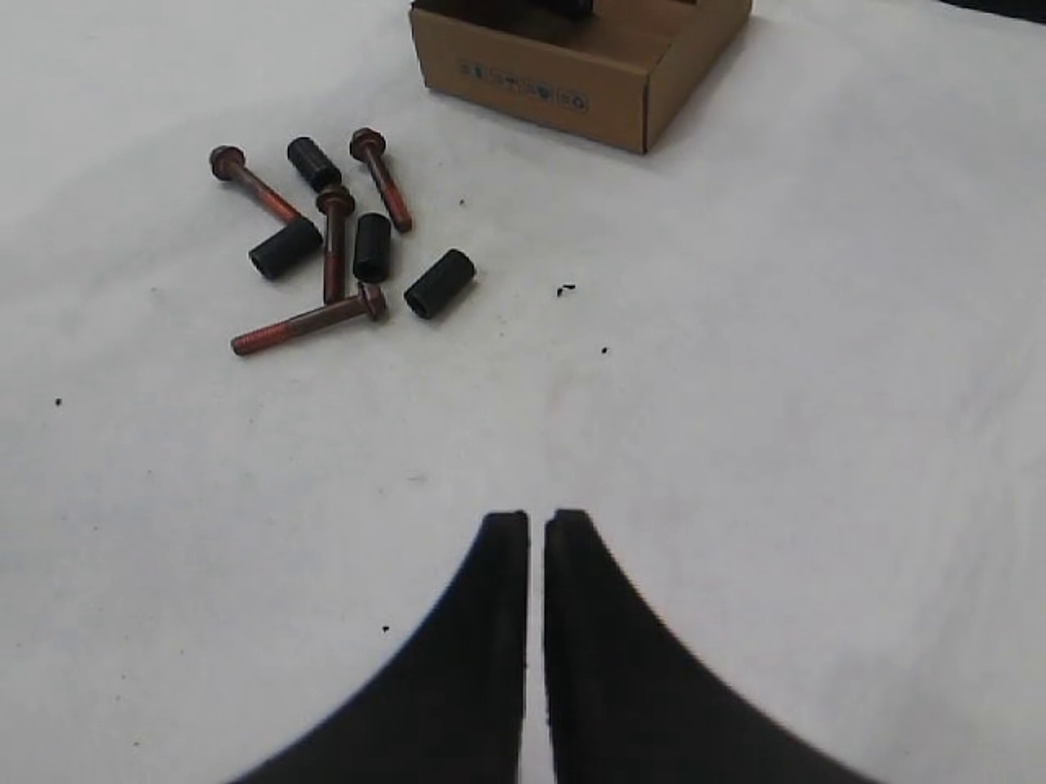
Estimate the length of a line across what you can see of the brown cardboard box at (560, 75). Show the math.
Actual span ≈ 16.1 cm
Opposite edges: (424, 75), (703, 75)
Span in the image = 703 - 424 = 279 px
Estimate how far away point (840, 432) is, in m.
0.321
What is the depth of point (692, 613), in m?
0.285
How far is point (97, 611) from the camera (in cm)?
30.7
